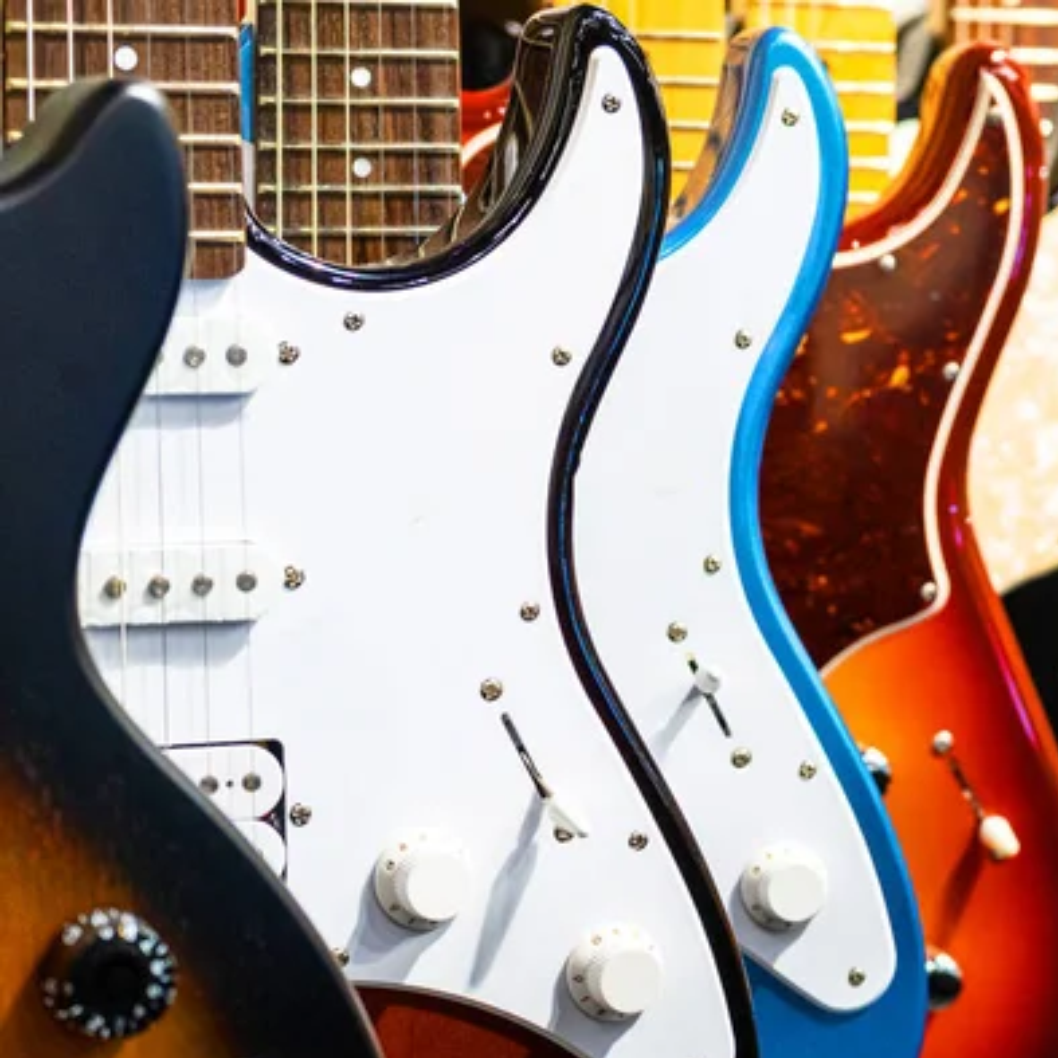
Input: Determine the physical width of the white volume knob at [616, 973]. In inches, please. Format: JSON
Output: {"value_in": 1.0}
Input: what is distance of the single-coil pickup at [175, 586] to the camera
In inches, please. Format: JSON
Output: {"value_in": 41.0}
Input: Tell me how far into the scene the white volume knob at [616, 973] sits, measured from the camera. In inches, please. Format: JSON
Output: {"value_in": 42.8}
